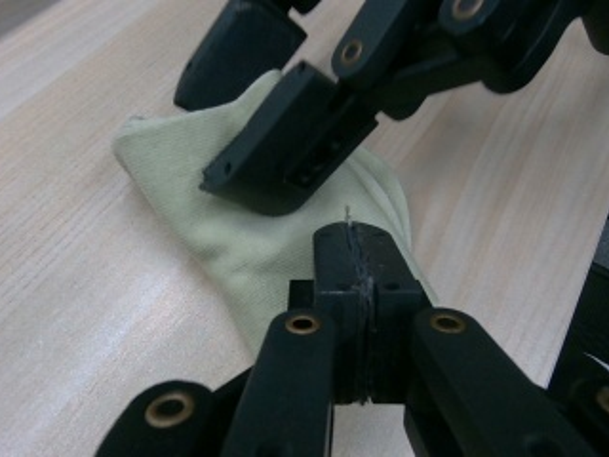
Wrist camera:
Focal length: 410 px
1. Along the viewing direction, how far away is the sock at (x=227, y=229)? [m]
0.12 m
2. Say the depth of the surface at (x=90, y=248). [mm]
124 mm
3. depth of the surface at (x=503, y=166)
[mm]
153 mm
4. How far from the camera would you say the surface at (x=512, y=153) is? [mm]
156 mm
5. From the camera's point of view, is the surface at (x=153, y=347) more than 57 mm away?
yes
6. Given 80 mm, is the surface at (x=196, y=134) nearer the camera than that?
no
